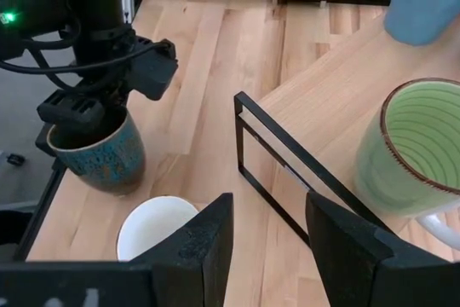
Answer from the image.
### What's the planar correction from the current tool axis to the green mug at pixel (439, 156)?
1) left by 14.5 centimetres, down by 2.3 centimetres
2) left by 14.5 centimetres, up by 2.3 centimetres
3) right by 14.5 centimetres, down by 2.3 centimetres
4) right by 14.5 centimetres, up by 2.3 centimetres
3

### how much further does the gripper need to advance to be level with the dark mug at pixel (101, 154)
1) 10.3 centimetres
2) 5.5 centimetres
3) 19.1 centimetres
3

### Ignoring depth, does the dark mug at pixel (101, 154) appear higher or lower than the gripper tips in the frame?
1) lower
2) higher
2

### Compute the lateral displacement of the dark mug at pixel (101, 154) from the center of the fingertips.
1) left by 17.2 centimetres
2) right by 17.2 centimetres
1

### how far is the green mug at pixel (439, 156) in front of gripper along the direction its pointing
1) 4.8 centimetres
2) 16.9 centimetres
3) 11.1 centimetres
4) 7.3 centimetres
3

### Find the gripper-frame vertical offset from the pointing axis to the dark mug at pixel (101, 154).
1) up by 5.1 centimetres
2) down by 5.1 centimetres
2

